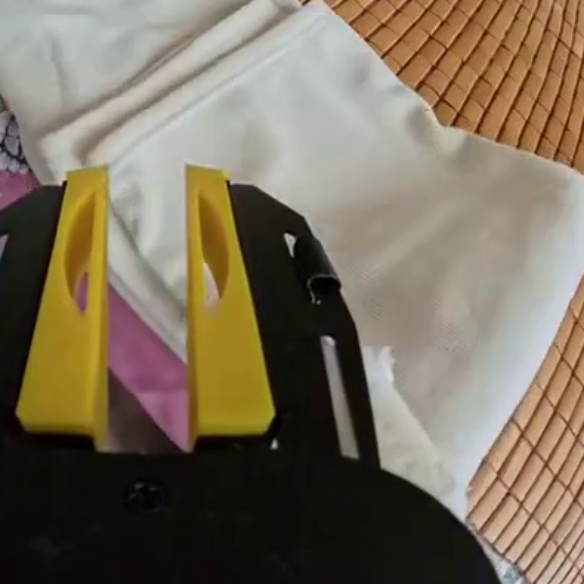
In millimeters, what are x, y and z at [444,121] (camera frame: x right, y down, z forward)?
(171, -166, 417)

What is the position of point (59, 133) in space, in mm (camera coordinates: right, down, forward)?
(-168, -112, 254)

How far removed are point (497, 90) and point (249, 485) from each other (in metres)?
0.546

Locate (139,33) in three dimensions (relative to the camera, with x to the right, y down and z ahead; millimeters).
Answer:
(-123, -223, 294)

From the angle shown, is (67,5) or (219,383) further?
(67,5)

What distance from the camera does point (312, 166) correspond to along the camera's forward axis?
31.8 cm

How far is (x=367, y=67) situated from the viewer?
13.63 inches

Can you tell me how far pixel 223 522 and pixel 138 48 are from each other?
0.356 m

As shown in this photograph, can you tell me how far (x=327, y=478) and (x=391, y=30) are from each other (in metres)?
0.503

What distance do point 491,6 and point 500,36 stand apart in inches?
2.41

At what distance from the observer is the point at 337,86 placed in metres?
0.335

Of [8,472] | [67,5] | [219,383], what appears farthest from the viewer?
[67,5]

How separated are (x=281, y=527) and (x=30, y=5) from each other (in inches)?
16.99

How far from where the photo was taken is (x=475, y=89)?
0.446 meters

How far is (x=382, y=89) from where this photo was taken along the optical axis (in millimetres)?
346

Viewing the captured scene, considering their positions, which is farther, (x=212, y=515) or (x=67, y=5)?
(x=67, y=5)

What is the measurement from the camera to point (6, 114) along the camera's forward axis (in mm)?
293

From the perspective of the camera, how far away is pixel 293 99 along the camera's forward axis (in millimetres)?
320

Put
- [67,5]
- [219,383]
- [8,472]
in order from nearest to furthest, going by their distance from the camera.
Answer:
[8,472] < [219,383] < [67,5]

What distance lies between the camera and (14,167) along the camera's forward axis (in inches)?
11.58

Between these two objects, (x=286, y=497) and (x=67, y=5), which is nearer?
(x=286, y=497)

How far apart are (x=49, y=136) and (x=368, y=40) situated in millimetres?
359

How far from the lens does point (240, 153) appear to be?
0.985 feet
